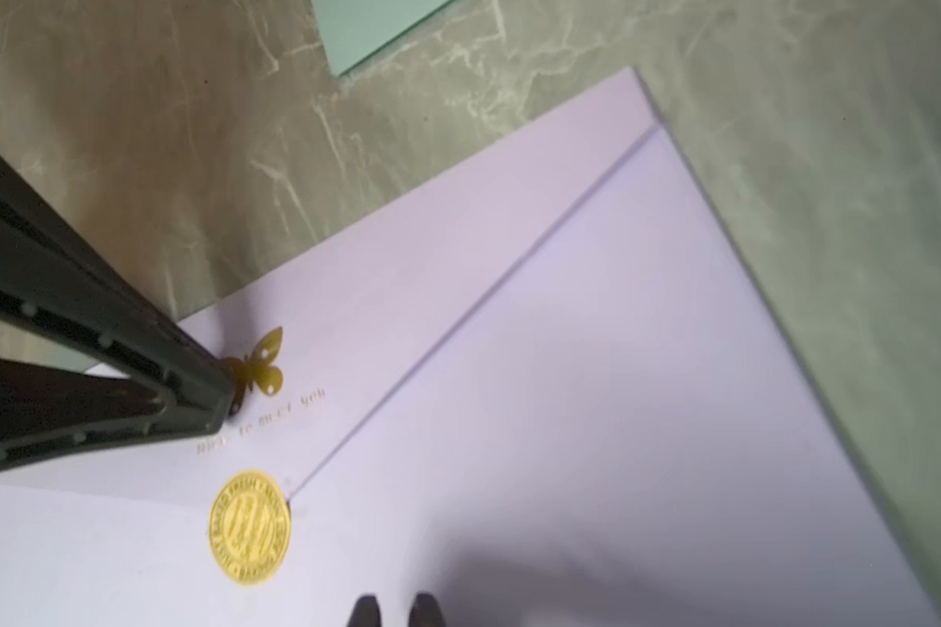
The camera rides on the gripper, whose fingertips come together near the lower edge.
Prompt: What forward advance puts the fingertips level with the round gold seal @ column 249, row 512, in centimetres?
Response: 3.6 cm

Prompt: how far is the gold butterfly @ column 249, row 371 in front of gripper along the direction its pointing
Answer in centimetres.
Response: 5.8 cm

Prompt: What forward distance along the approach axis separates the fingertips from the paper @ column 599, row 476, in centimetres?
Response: 1.3 cm

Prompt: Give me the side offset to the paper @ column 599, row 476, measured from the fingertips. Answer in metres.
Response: 0.037 m to the right

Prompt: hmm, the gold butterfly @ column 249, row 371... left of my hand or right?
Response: left

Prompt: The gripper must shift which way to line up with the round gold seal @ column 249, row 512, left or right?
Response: left

